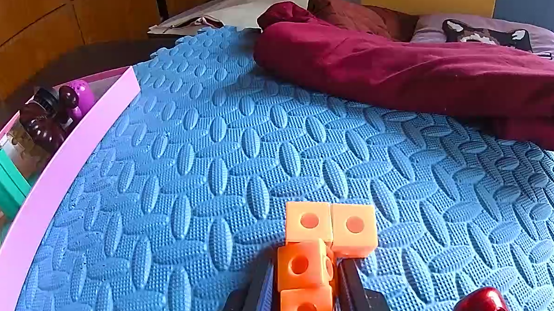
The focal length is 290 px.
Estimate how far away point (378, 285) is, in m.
0.126
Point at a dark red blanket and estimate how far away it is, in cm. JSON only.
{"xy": [523, 96], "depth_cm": 15.7}
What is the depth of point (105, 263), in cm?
13.0
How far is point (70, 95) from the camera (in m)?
0.167
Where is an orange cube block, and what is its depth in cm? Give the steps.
Pixel: (354, 224)
Endpoints: (333, 231), (376, 231)
Span in the image = 376 − 333 = 43 px
True span ≈ 1.9 cm
Depth = focal length × true span ÷ span in the image = 290 × 1.9 ÷ 43 = 12.8 cm
